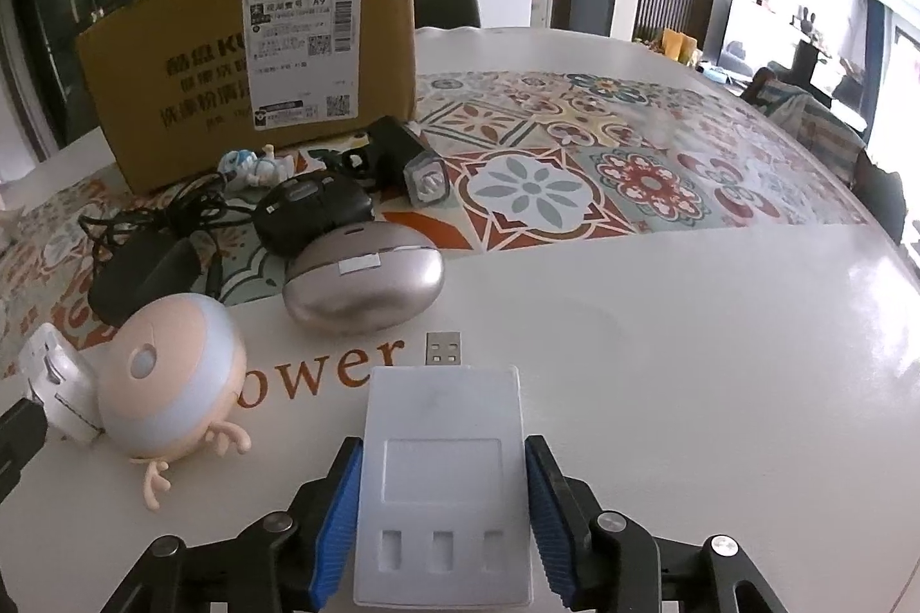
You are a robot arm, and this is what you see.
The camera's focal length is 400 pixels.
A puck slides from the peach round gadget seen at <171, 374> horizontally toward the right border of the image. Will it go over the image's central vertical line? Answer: yes
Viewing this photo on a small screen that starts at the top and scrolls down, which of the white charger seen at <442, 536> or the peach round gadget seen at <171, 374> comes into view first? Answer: the peach round gadget
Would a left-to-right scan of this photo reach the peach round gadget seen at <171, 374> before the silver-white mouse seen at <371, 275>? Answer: yes
